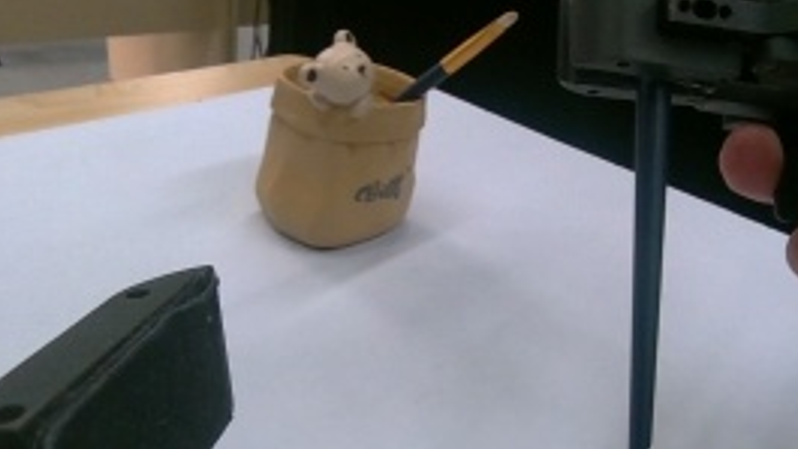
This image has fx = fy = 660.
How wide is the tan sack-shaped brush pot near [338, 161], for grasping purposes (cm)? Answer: 7.3 centimeters
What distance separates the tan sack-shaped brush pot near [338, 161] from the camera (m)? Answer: 0.314 meters
